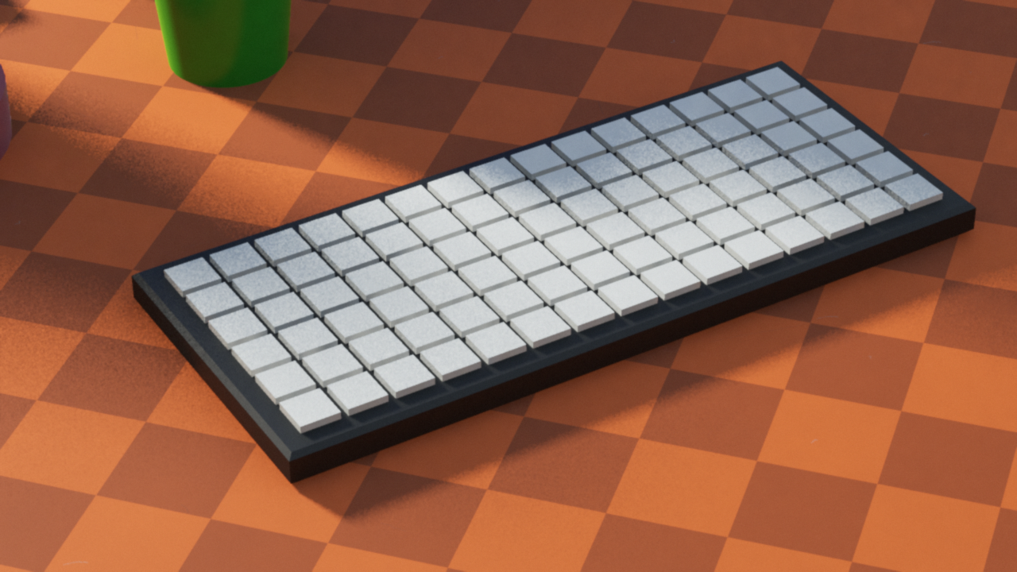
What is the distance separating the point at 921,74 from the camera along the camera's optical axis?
120.1cm

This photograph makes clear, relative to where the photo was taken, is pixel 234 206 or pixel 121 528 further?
pixel 234 206

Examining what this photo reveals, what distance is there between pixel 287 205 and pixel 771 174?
0.19 m

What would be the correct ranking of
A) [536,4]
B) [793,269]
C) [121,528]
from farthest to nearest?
[536,4]
[793,269]
[121,528]

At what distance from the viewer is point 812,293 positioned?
42.15 inches

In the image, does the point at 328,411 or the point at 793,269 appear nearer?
the point at 328,411

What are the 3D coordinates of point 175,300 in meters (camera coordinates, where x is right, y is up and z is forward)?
(-0.124, -0.005, 1.046)

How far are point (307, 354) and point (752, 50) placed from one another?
29.8 cm

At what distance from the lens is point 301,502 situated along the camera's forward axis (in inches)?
38.26

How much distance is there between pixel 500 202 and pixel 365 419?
0.469 ft

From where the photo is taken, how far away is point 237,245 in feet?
3.51

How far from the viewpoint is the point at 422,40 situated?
122.6cm

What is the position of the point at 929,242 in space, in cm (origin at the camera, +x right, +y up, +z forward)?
(16.3, 1.7, 109.2)

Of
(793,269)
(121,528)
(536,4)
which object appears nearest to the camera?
(121,528)

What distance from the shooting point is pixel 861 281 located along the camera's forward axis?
1077mm

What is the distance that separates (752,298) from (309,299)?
6.53 inches

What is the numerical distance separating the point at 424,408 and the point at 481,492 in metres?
0.04

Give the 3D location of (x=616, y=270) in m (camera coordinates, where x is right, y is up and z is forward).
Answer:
(0.040, 0.006, 1.054)

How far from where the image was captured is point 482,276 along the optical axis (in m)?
1.05

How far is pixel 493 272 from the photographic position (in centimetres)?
105.4

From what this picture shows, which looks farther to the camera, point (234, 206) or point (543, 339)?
point (234, 206)

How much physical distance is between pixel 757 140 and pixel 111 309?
0.875 feet

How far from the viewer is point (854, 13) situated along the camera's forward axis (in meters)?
1.24
